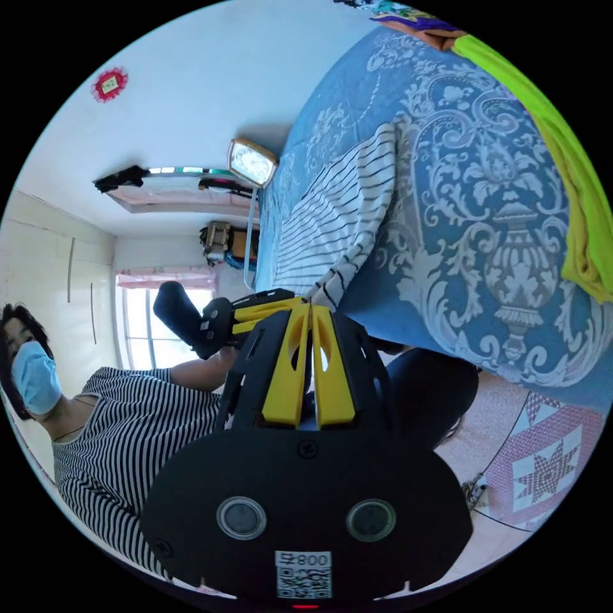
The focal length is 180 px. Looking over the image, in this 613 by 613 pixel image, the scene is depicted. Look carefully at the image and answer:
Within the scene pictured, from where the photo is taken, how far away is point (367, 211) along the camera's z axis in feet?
1.11

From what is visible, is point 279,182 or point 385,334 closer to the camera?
point 385,334

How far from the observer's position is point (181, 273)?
3759 mm

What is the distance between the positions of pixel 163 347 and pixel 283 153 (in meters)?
5.42

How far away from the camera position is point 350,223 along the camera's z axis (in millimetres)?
403

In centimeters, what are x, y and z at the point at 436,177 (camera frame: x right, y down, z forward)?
(20.7, -21.7, 19.3)

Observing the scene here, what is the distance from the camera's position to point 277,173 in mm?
1253

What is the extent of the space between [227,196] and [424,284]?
10.260 feet

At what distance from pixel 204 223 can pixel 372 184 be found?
13.214 ft

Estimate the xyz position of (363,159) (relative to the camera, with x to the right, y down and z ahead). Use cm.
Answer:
(12.9, -36.2, 31.8)

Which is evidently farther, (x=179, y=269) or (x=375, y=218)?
(x=179, y=269)

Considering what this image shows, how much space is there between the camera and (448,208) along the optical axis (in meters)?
0.19

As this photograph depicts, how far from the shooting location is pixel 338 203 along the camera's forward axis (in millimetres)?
452

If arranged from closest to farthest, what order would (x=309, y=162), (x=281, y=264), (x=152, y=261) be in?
(x=309, y=162)
(x=281, y=264)
(x=152, y=261)

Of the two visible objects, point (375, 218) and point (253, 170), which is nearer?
point (375, 218)

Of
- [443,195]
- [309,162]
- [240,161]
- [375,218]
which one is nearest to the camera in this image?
[443,195]

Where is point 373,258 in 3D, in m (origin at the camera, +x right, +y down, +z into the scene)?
(0.132, -0.110, 0.337)

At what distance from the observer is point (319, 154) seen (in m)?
0.58

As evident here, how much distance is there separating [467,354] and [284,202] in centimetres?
120.0

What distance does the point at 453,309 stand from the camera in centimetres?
18.8

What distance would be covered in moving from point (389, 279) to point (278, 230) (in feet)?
3.43

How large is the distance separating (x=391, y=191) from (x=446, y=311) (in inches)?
9.63

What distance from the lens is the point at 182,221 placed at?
2926mm
